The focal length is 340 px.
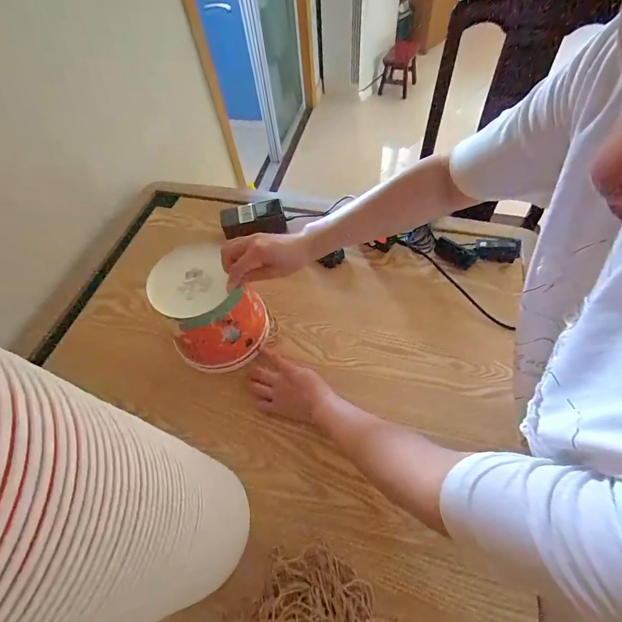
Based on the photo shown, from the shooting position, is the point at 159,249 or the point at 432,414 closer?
the point at 432,414

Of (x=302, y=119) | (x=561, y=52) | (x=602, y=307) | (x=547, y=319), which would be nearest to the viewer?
(x=602, y=307)

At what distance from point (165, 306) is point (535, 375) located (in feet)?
1.48

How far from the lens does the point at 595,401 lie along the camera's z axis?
8.97 inches

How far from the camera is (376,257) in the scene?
0.68 meters

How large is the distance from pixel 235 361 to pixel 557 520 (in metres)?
0.46

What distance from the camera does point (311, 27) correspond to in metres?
2.13

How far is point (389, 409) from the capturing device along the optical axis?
1.726 ft

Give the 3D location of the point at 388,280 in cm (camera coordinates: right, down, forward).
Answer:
(14.8, -5.8, 65.8)

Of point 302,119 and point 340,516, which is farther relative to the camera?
point 302,119

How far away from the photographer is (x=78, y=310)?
66.2 cm

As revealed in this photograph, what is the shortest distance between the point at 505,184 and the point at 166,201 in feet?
2.37

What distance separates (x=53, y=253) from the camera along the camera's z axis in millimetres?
1180

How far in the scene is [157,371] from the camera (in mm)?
593

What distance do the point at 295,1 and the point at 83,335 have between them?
7.286ft

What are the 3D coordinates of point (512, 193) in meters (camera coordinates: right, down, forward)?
(0.226, -0.131, 0.386)

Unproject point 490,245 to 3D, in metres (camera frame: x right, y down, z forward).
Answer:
(0.339, -0.123, 0.649)

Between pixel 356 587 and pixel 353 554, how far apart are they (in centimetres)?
3.1

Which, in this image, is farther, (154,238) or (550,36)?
(550,36)

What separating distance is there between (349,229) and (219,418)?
1.154 ft

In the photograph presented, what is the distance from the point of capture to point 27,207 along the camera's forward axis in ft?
3.30

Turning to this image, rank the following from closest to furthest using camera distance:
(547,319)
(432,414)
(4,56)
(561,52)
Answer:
1. (547,319)
2. (432,414)
3. (4,56)
4. (561,52)

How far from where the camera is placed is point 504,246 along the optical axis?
0.64 metres
